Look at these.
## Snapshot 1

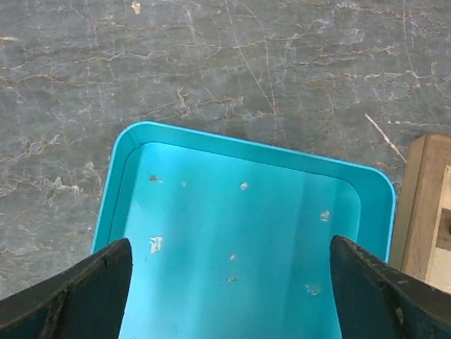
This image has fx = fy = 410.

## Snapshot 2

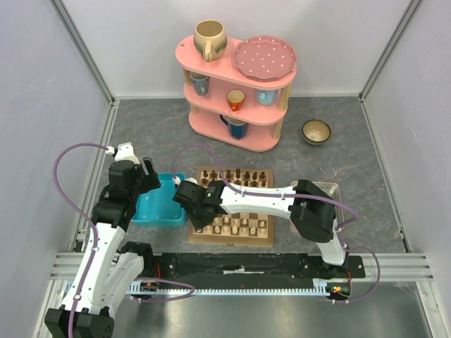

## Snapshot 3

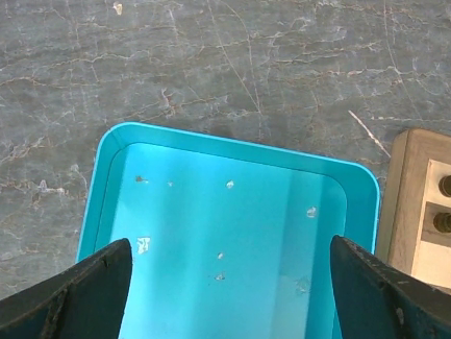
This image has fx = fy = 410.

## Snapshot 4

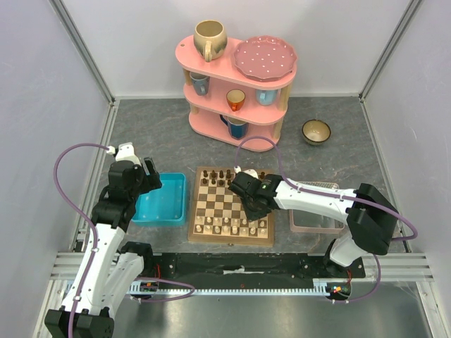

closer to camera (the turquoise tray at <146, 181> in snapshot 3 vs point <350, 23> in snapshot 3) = turquoise tray at <146, 181> in snapshot 3
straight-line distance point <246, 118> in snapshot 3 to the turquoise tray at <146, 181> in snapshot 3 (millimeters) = 91
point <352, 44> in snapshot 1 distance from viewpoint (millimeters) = 341
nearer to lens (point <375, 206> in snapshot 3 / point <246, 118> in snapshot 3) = point <375, 206> in snapshot 3
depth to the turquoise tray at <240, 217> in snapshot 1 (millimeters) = 303
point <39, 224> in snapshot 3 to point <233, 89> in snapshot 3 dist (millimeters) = 176
